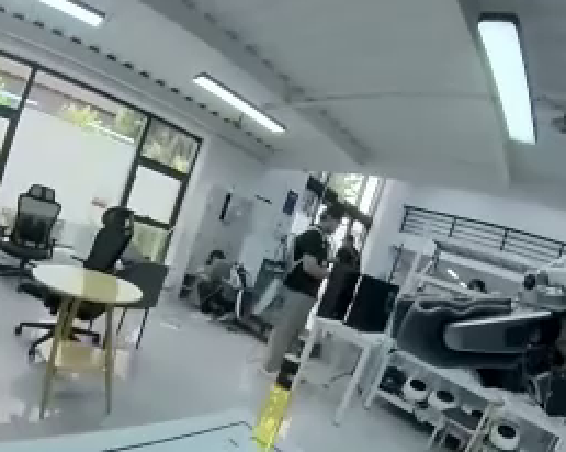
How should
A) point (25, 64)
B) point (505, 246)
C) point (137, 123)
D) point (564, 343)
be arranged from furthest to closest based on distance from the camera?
point (505, 246) > point (137, 123) > point (25, 64) > point (564, 343)

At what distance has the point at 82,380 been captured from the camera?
184.4 cm

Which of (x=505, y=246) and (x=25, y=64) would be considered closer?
(x=25, y=64)

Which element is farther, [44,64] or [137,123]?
[137,123]

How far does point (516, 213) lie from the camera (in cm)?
585.6

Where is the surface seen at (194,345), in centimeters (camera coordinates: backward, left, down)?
(-328.5, 95.5, 126.5)

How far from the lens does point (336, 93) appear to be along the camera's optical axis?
356.9 centimetres

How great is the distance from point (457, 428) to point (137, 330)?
3373mm

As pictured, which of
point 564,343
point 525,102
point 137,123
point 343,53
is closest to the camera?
point 564,343

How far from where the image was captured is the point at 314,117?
402.4cm

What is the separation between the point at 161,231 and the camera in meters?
5.219

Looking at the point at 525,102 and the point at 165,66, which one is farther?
the point at 165,66

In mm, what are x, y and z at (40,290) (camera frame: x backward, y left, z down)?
(-1965, 1715, 393)

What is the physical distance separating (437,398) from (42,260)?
15.353 ft

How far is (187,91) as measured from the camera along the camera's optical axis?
15.314 feet

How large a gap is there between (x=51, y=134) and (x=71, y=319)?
333.4 centimetres

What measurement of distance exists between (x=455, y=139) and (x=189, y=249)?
12.645 ft

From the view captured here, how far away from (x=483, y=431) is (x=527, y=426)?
83.3cm

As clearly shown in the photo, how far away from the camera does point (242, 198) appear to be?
5.495 m

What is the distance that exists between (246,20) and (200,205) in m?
2.913

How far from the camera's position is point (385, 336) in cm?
291.2

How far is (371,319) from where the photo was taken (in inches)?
117.03

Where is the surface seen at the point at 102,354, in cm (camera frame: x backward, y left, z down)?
(-184.6, 118.2, 80.0)
